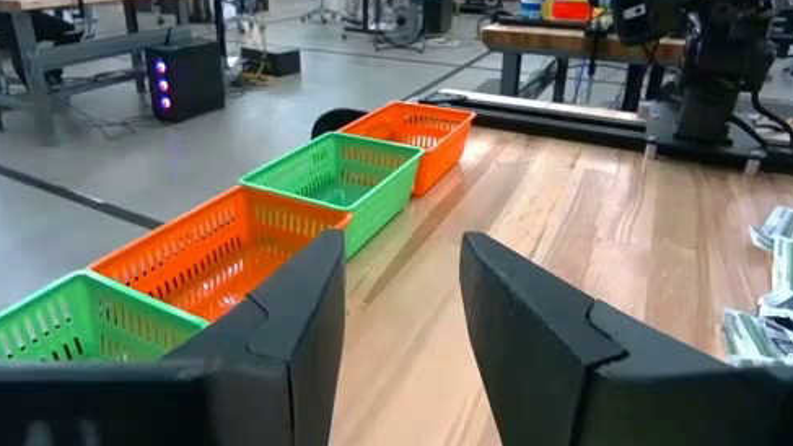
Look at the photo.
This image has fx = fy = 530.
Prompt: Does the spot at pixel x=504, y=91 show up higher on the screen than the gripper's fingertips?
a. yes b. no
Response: a

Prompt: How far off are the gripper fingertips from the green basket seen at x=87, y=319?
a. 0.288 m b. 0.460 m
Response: a

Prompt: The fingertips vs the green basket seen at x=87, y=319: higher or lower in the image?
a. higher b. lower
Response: a

